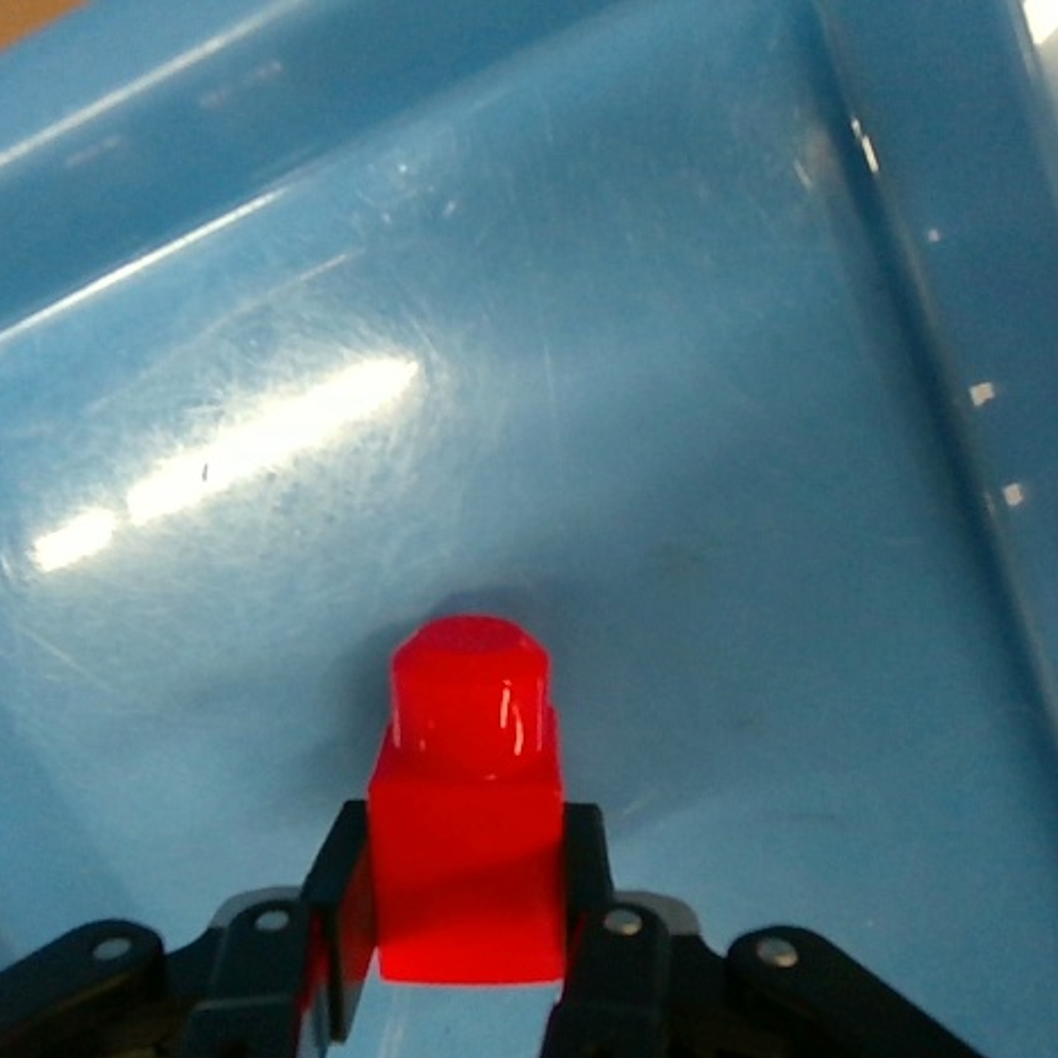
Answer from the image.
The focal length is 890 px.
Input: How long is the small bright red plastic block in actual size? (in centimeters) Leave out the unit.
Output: 6
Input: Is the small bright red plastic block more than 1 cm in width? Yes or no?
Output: Yes.
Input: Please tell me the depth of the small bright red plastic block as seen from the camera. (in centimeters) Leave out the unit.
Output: 14
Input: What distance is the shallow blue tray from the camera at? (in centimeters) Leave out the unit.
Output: 15
